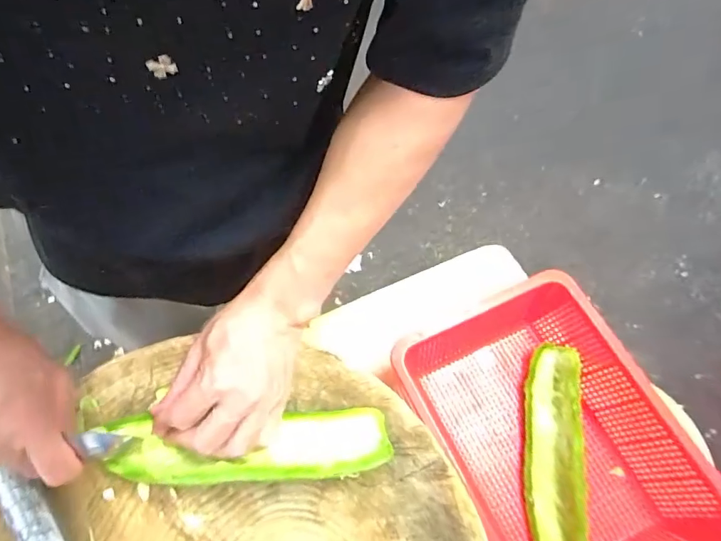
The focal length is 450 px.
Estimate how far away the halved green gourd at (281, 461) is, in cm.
35.7
